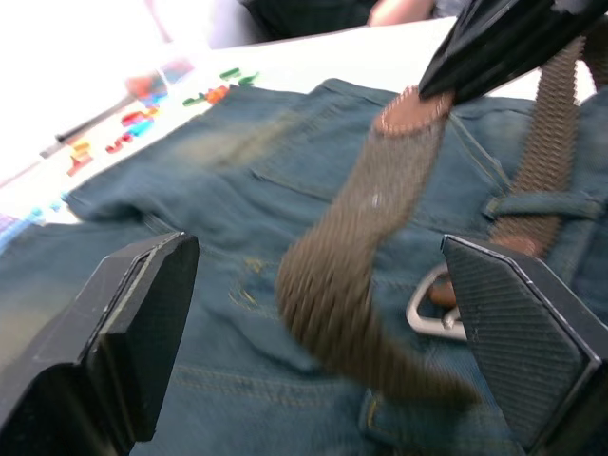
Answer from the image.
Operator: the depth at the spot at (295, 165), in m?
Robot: I'd say 0.328 m.
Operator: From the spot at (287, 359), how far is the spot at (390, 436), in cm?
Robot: My estimate is 6.2 cm.
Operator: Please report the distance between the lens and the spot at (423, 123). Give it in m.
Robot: Roughly 0.153 m from the viewpoint.
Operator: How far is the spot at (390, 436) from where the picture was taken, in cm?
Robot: Looks like 14.6 cm.
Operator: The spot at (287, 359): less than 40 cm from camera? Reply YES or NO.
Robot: YES.
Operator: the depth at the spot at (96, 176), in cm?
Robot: I'd estimate 43.4 cm.
